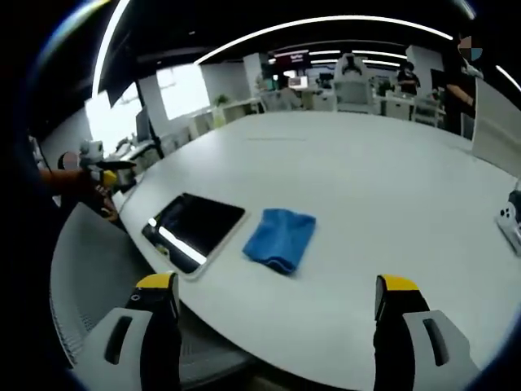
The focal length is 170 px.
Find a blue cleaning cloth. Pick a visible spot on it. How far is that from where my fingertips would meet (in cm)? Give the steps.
Where the fingertips would meet: at (282, 268), depth: about 12.8 cm
Blue cleaning cloth: at (278, 243), depth: about 22.6 cm
Forward = object depth - fingertip depth = 22.6 - 12.8 = 9.8 cm
Right of the fingertips: about 0.2 cm
Down from the fingertips: about 0.5 cm
Straight-line distance = sqrt(forward^2 + right^2 + down^2) = sqrt(9.8^2 + 0.2^2 + 0.5^2) = 9.8 cm
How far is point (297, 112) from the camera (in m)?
1.079
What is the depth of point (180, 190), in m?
0.443
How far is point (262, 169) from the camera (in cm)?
43.9
